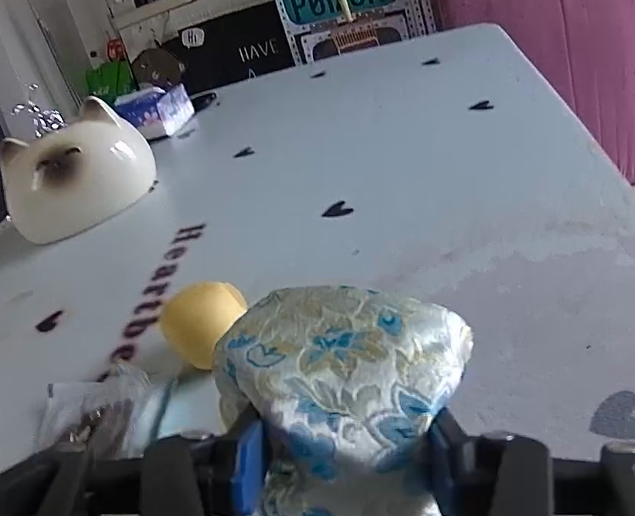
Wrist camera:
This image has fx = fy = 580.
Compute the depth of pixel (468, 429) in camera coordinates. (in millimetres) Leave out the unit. 234
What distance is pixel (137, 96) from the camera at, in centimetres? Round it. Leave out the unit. 76
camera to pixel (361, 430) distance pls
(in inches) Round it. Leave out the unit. 5
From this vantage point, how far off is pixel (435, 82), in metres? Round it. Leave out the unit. 0.63
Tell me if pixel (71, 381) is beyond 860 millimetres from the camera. No
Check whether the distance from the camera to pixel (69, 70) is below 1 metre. No
